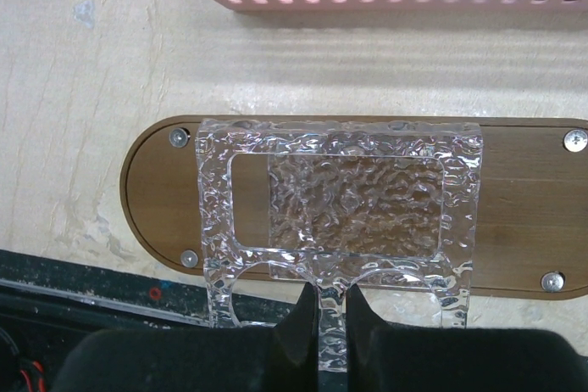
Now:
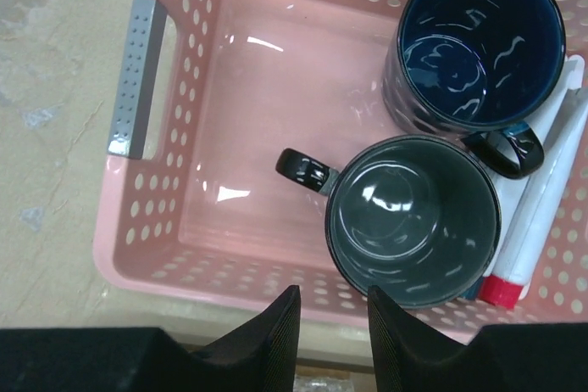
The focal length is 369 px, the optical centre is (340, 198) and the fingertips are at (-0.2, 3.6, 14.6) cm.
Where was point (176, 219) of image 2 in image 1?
out of view
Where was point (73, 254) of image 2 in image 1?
[130, 47]
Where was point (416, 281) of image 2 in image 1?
out of view
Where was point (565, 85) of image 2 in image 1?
out of view
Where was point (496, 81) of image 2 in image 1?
out of view
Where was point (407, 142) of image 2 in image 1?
out of view
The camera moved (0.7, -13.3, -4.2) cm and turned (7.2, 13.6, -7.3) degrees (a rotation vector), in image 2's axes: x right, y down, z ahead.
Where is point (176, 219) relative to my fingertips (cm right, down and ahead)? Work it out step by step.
Same point in image 1: out of view, so can't triangulate
Depth by eye ~ 25.3 cm
Right of the camera = (x - centre x) * depth / focal length = (176 - 340) * 25.3 / 369 = -11.2 cm
Down from the camera = (y - centre y) * depth / focal length = (219 - 198) * 25.3 / 369 = 1.4 cm
From the fingertips = (right, down, depth) - fingertips = (-11.2, 1.4, 25.3) - (-0.2, 3.6, 14.6) = (-11.0, -2.2, 10.7) cm
Between the fingers? no
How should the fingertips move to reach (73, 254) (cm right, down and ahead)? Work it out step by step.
Same point in image 1: (130, 47)
Lens distortion: small
With the camera's turn undone = (130, 47) rotated by (-7.2, -13.6, 7.3) degrees = (32, 43)
Parallax in y = 43 - 254 = -211 px
Pixels from centre = 43 - 198 = -155 px
Depth = (focal length * move down - pixels from centre * move ahead) / parallax = (369 * (-13.3) - (-155) * (-4.2)) / (-211) = (-4907.7 - 651) / (-211) = -5558.7 / (-211) = 26.3 cm
Right of the camera ~ -19.3 cm
Down from the camera ~ 4.0 cm
From the fingertips = (right, down, depth) - fingertips = (-19.3, 4.0, 26.3) - (-0.2, 3.6, 14.6) = (-19.1, 0.4, 11.7) cm
Between the fingers? no
